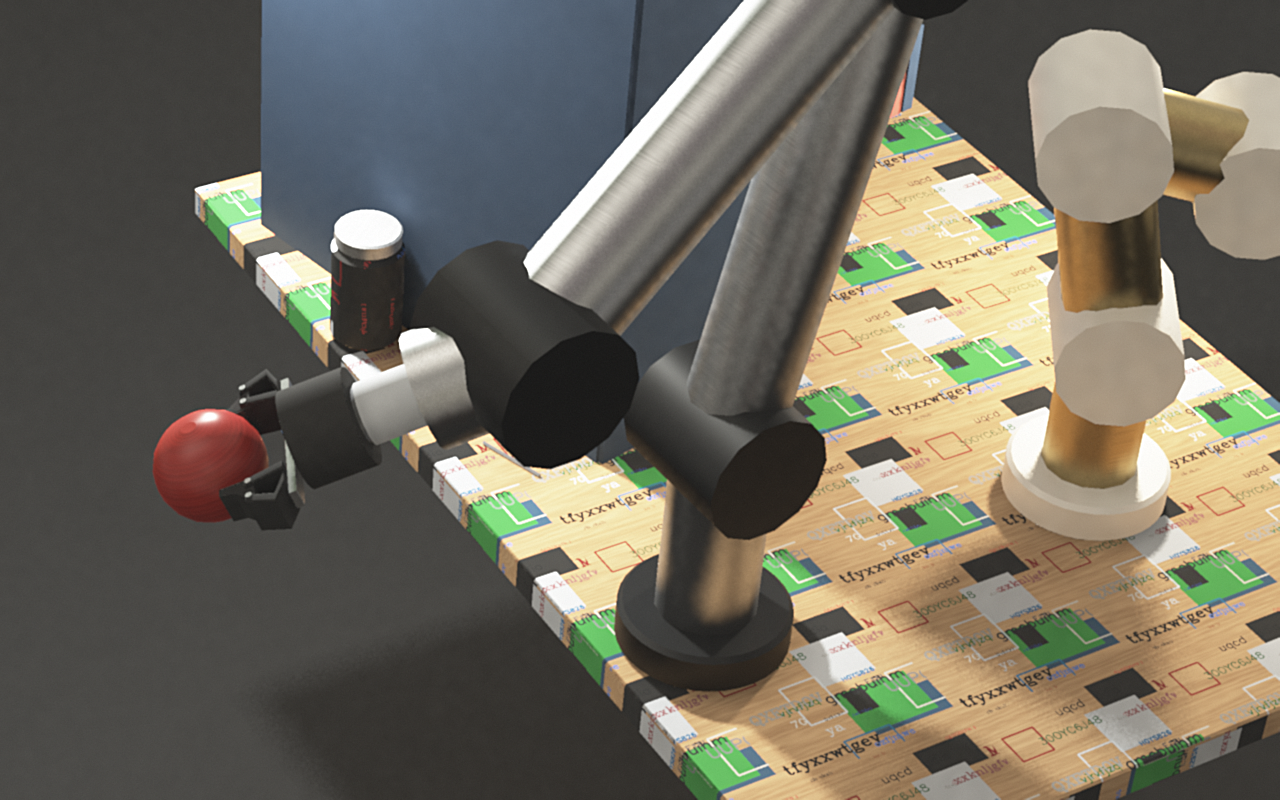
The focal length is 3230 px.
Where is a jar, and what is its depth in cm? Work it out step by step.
Pixel: (367, 280)
Edges: (365, 350), (369, 210)
Apparent span = sqrt((369 - 365)^2 + (350 - 210)^2) = 140 px
Real span: about 12.1 cm
Distance from the camera = focal length * real span / apparent span = 3230 * 12.1 / 140 = 279.2 cm
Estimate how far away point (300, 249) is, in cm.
288.5
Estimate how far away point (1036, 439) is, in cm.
269.3
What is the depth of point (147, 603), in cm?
350.3
